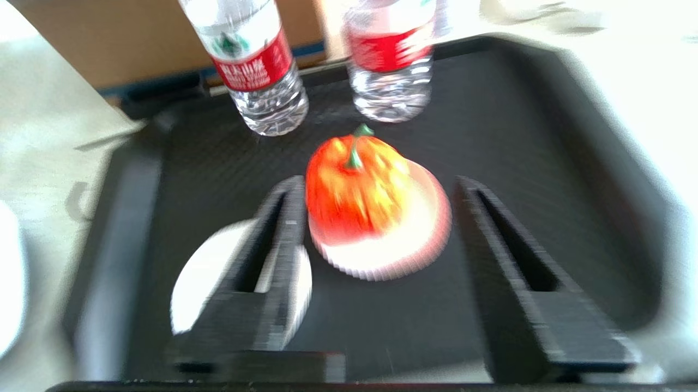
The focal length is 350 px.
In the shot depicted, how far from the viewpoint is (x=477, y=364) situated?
22.1 cm

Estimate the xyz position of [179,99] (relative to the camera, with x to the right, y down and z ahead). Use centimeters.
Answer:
(-19.5, -11.2, 40.1)

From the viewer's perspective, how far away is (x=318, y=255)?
281 millimetres

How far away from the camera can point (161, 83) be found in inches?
16.00

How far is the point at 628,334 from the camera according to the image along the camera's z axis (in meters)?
0.214

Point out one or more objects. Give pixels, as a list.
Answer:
- orange fruit (354, 184)
- black tray (545, 109)

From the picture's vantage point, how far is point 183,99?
0.401 metres

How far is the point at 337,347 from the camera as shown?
0.242m

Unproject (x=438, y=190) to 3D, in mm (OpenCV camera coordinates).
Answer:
(73, -6, 290)

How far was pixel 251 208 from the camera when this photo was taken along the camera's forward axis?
322 mm

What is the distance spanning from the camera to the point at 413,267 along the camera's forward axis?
0.859 feet
